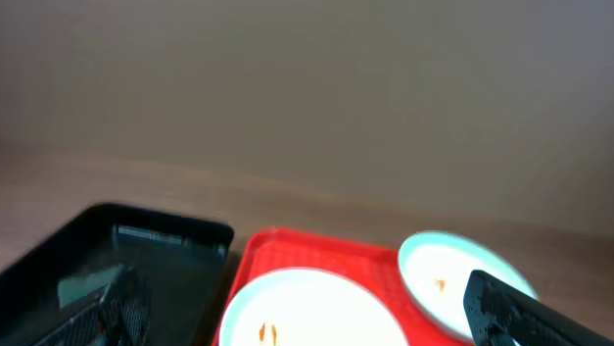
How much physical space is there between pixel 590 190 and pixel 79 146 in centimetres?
105.6

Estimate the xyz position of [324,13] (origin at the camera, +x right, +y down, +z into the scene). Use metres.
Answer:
(0.029, -0.258, 0.514)

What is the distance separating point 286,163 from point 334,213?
0.139m

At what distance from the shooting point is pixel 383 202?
657mm

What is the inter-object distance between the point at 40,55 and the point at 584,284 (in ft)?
3.227

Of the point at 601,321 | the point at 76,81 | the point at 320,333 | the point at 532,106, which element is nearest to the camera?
the point at 320,333

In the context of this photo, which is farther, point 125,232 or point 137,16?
point 137,16

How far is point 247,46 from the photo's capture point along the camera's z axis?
20.95 inches

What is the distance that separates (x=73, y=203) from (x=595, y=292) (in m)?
0.820

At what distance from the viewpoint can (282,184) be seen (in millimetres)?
637

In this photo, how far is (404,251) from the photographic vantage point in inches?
17.70

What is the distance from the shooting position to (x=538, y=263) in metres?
0.556

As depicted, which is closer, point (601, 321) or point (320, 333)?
point (320, 333)

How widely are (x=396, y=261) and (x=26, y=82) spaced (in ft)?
2.236

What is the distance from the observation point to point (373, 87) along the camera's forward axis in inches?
22.45

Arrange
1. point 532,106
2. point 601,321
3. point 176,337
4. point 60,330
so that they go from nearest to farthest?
point 60,330
point 176,337
point 601,321
point 532,106

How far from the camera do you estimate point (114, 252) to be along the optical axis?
37.9 cm

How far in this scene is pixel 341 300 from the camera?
0.372 metres

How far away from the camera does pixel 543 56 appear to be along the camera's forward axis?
0.557 meters

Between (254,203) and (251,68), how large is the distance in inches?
9.17

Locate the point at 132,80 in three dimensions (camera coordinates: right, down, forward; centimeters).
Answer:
(-30.2, -16.0, 54.9)

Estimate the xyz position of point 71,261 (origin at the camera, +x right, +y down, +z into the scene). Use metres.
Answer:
(-0.265, 0.099, 0.354)
